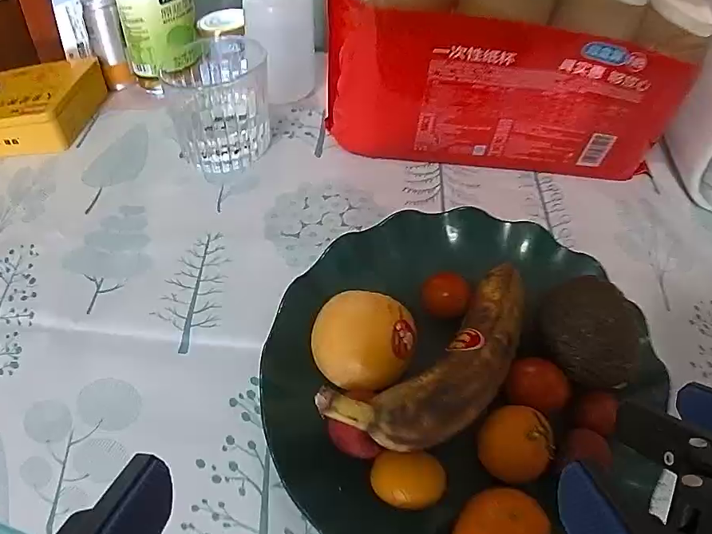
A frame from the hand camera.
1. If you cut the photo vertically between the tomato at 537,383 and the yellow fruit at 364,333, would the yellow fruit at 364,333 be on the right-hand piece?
no
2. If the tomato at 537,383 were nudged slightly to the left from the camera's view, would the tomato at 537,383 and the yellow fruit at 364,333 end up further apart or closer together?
closer together
